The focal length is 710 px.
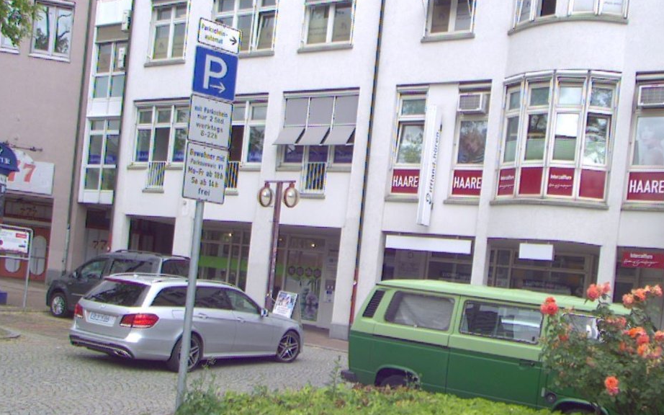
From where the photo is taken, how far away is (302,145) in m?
21.1

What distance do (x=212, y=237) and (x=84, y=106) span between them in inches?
287

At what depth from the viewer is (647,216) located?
630 inches

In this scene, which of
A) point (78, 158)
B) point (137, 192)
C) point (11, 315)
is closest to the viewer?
point (11, 315)

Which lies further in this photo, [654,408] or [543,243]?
[543,243]

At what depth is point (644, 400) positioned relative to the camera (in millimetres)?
5784

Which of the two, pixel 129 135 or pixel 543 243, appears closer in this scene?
pixel 543 243

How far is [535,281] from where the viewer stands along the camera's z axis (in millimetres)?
19856

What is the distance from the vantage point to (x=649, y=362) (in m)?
5.73

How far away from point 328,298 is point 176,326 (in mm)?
12153

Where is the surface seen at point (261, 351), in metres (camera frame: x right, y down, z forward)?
(-1.34, 2.64, 13.35)

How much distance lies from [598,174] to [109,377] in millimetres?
11931

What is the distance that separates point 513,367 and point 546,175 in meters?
9.22

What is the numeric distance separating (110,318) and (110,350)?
513 millimetres

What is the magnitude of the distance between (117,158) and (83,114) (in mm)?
4388

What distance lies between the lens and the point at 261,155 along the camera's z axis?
22695mm

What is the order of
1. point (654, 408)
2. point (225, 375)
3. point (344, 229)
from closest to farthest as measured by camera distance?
1. point (654, 408)
2. point (225, 375)
3. point (344, 229)

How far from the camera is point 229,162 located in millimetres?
6878

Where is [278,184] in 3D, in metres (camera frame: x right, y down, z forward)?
(-1.42, -0.55, 19.20)

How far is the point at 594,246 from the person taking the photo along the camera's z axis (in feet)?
54.8

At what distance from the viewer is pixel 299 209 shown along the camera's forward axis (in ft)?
69.9

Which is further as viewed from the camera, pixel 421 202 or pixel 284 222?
pixel 284 222

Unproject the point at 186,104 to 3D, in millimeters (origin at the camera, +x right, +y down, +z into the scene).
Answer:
(-1219, -823, 6236)
